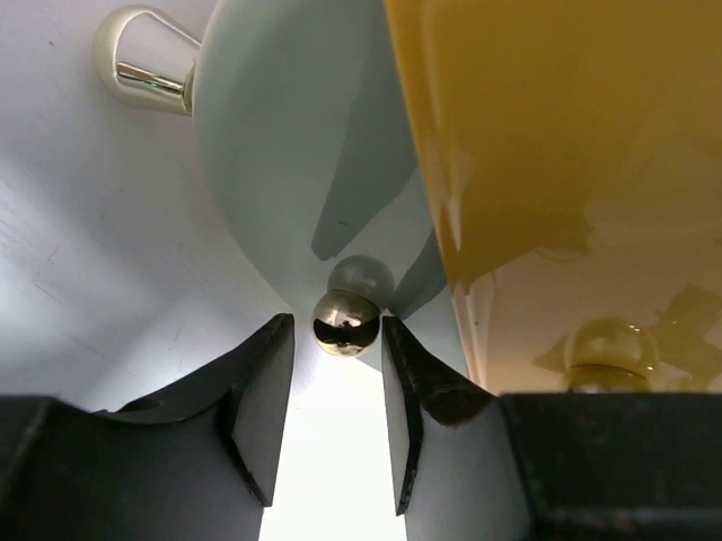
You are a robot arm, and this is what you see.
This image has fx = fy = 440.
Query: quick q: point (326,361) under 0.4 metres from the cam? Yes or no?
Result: Yes
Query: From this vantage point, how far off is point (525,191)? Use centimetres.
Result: Looks like 7.2 centimetres.
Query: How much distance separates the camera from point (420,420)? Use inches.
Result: Depth: 2.5 inches.
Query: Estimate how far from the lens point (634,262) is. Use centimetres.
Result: Estimated at 8.0 centimetres.
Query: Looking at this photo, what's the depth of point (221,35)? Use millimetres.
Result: I'd estimate 78 millimetres.
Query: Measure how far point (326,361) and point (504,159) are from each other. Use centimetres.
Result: The distance is about 22.2 centimetres.
